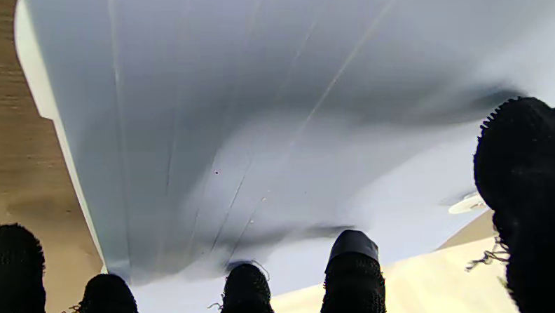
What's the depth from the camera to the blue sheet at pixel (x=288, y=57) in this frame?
~7.6cm.
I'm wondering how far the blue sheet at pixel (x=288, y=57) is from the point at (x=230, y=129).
~2.4cm.
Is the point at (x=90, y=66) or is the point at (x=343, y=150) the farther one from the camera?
The point at (x=343, y=150).
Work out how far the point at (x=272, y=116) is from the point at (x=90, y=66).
~4.1cm.
